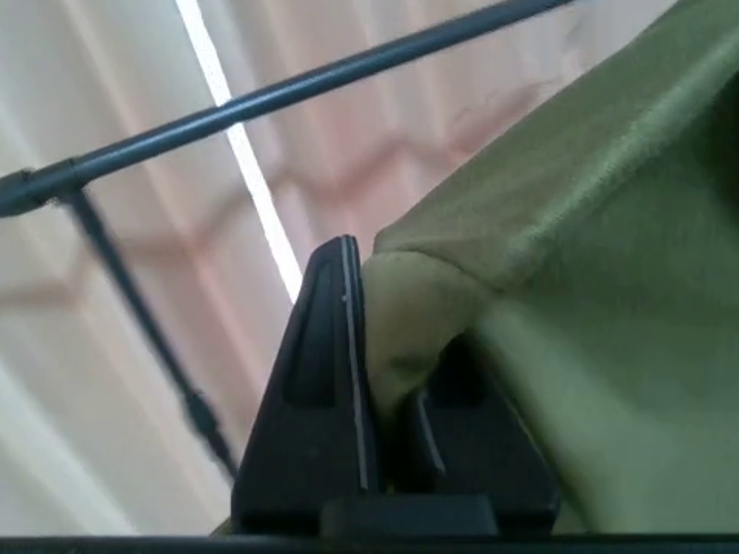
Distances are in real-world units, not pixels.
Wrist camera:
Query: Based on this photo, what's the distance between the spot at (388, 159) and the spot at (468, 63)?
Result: Around 16.4 cm, point to point.
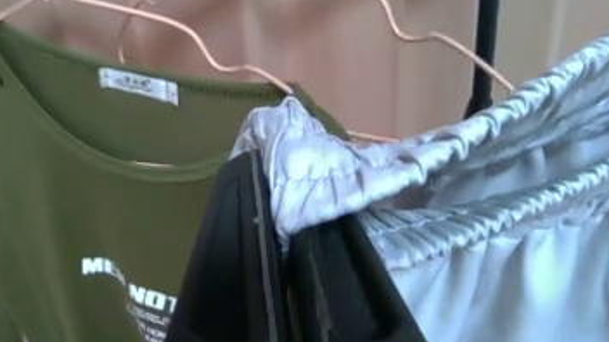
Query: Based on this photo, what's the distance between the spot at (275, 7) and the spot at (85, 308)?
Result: Around 41.4 cm, point to point.
